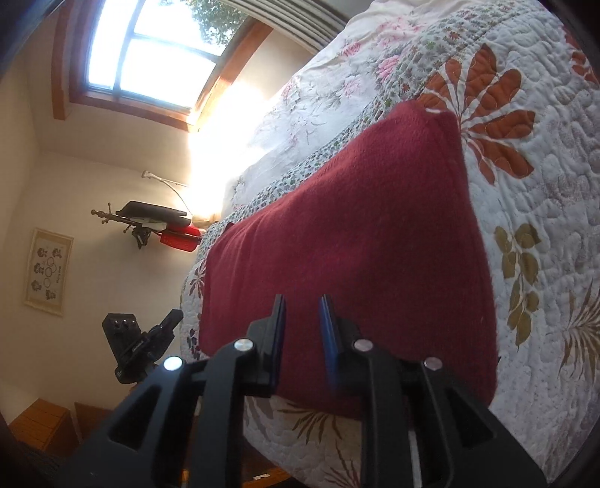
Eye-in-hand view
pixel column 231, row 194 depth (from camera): 49.6 in
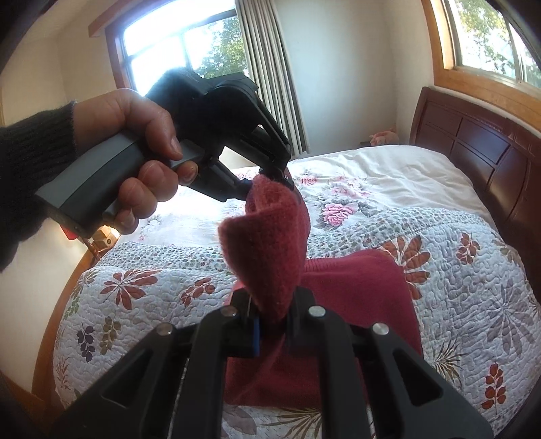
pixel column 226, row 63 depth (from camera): 57.4 in
